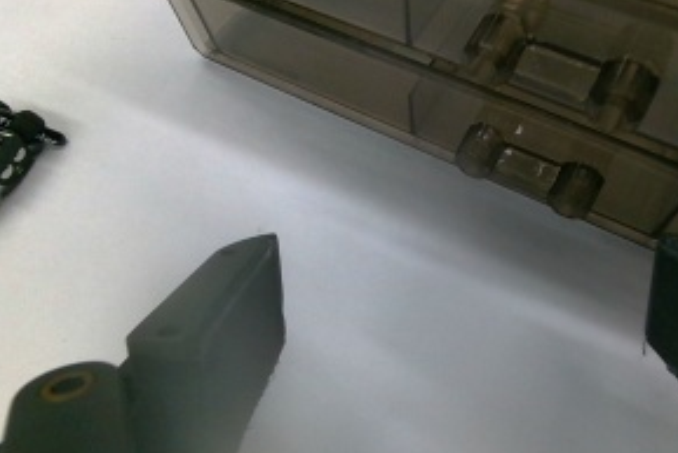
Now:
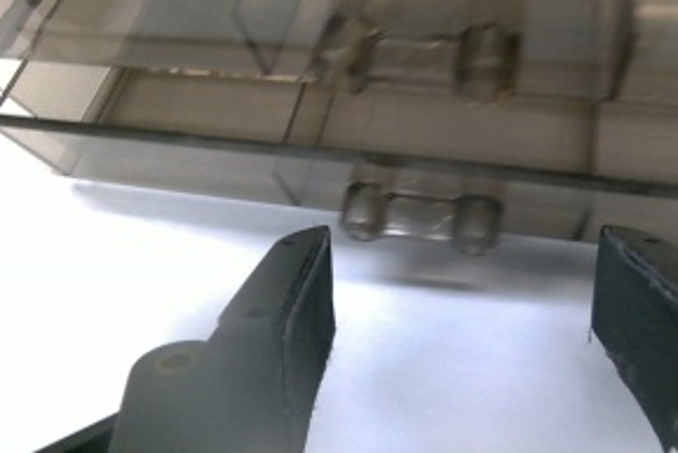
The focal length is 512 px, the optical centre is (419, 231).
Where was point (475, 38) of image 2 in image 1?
[618, 70]
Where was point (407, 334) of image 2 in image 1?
[452, 314]
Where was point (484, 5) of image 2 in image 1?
[635, 43]
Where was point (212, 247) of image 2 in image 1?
[298, 183]
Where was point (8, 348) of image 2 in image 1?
[96, 214]
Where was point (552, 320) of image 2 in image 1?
[588, 344]
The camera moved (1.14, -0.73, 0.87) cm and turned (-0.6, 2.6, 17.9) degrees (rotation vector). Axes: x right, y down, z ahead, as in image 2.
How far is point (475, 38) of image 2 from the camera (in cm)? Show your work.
Same point in image 1: (618, 70)
Lens distortion: small
Corrected for the turn = (618, 70) rotated by (0.6, -2.6, -17.9) degrees = (534, 17)
Shift in x = 534 - 475 = 59 px
Pixels from centre = 534 - 419 = 115 px
Depth = (focal length × move right - pixels from centre × move ahead) / shift = (512 × 1.14 - 115 × 0.87) / 59 = (583.68 - 100.05) / 59 = 483.63 / 59 = 8.2 cm
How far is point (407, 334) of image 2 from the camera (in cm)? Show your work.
Same point in image 1: (452, 314)
Lens distortion: small
Corrected for the turn = (452, 314) rotated by (0.6, -2.6, -17.9) degrees = (452, 298)
Shift in x = 452 - 407 = 45 px
Pixels from centre = 452 - 419 = 33 px
Depth = (focal length × move right - pixels from centre × move ahead) / shift = (512 × 1.14 - 33 × 0.87) / 45 = (583.68 - 28.71) / 45 = 554.97 / 45 = 12.3 cm
